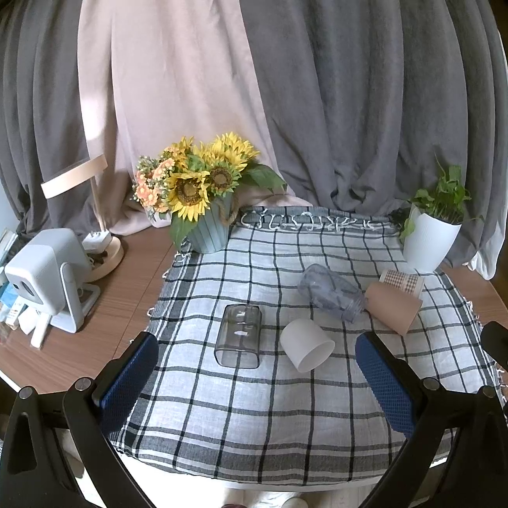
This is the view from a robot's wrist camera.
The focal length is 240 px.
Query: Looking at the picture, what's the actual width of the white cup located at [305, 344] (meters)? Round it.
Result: Something like 0.06 m.
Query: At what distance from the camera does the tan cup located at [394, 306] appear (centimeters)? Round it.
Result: 36 cm, roughly.
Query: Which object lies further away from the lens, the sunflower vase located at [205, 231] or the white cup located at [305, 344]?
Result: The sunflower vase is the more distant one.
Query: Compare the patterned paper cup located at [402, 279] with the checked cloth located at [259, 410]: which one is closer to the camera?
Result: That's the checked cloth.
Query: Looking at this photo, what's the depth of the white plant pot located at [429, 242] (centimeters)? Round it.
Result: About 44 cm from the camera.
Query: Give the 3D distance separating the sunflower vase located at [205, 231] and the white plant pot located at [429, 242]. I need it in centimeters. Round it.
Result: ~52 cm
